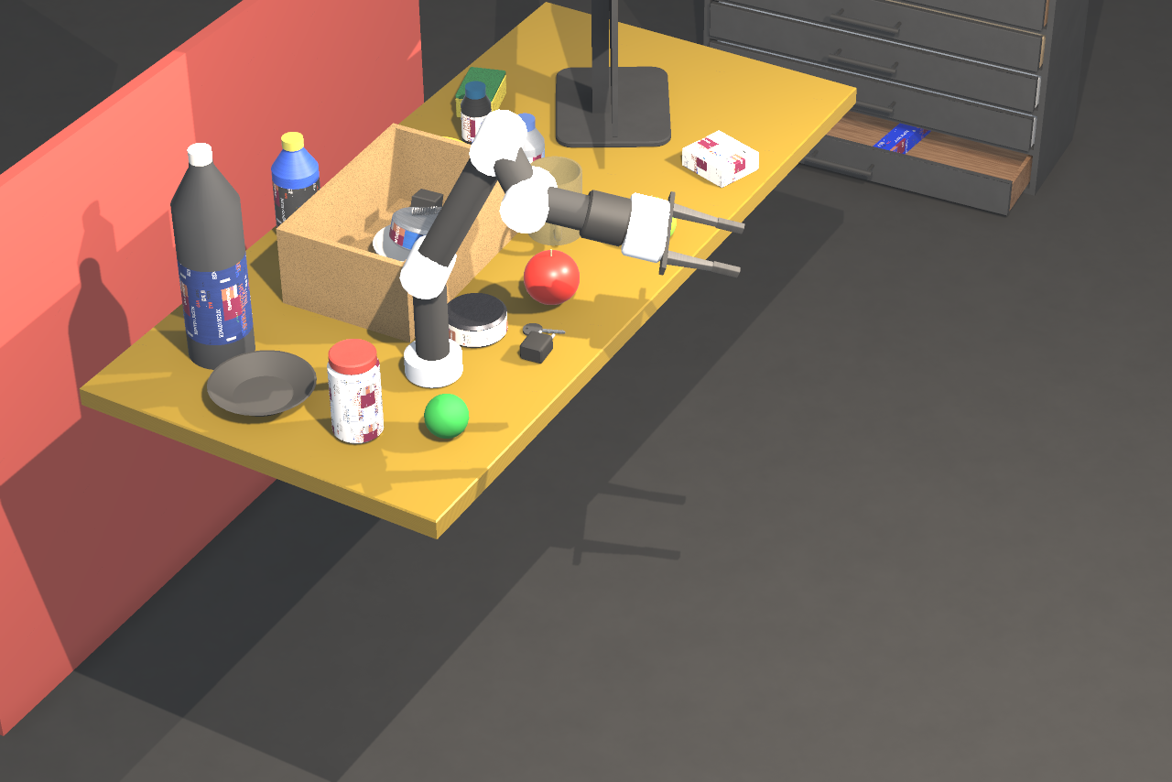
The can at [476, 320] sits 11.5 ft from the camera.
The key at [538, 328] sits 11.6 ft from the camera.
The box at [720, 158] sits 12.6 ft from the camera.
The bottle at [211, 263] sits 11.1 ft from the camera.
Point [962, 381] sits 15.4 ft from the camera.
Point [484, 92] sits 12.7 ft from the camera.
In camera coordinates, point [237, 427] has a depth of 11.1 ft.
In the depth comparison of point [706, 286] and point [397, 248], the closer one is point [397, 248].
